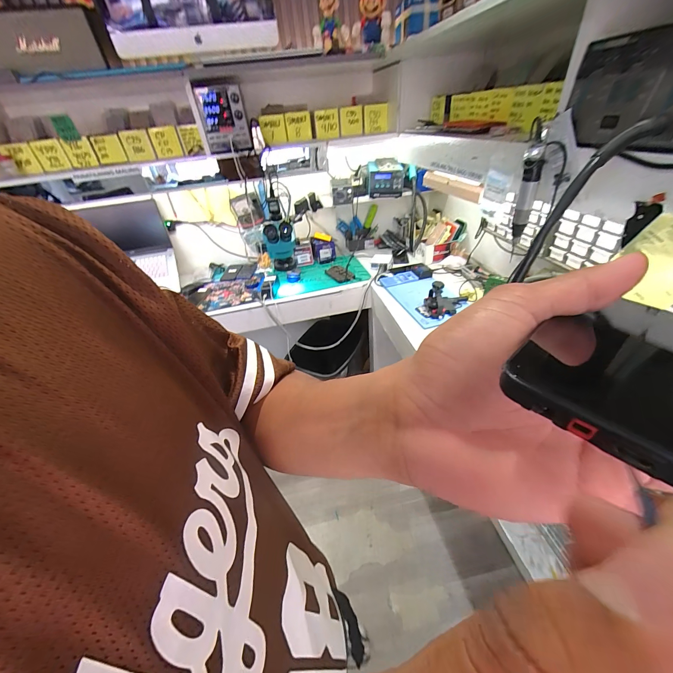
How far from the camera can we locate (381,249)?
159.4cm

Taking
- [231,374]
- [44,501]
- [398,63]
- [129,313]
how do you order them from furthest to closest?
[398,63] → [231,374] → [129,313] → [44,501]

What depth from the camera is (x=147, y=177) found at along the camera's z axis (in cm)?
220.2

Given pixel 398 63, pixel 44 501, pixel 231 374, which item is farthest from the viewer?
pixel 398 63

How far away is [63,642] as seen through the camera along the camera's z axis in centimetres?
11.2

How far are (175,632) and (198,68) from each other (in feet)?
3.952

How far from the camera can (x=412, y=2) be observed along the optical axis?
901 millimetres

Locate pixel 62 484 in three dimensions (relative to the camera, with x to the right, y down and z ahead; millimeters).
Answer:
(-115, 62, 126)

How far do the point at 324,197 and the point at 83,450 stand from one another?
4.731 feet

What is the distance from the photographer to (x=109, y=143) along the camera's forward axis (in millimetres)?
997

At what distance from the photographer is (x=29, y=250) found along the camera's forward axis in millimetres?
162

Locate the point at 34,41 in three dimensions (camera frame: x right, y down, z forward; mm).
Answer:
(-817, -800, 812)

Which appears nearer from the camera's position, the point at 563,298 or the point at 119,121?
the point at 563,298

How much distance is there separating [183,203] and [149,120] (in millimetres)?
294

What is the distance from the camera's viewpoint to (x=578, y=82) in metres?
0.471

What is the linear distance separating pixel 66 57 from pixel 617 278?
135.4cm

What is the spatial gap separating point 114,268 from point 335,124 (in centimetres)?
120.8

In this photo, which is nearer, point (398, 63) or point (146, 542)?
point (146, 542)

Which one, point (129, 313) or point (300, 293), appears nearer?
point (129, 313)

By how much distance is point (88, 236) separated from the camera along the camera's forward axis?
0.185 meters

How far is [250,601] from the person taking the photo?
0.187 m

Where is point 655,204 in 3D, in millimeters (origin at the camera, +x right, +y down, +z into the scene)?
(434, -179, 407)

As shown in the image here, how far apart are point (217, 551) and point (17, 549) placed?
9.0 cm
